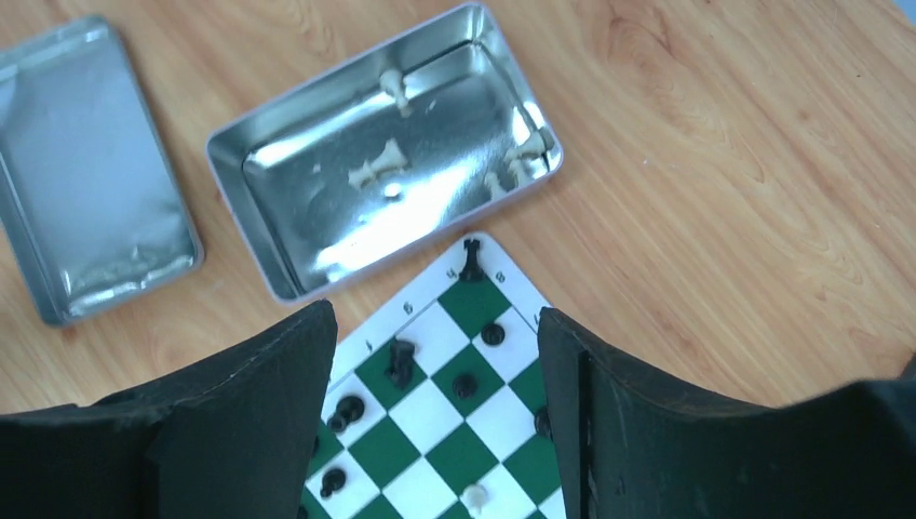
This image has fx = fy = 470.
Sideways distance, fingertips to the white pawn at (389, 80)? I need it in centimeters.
3.8 cm to the left.
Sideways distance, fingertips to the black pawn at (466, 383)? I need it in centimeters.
1.4 cm to the right.
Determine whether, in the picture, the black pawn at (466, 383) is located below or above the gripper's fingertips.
Below.
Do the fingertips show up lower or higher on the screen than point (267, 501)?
Higher.
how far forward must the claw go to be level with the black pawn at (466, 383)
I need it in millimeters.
52 mm.
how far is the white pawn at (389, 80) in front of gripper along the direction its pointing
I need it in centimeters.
20.7 cm.
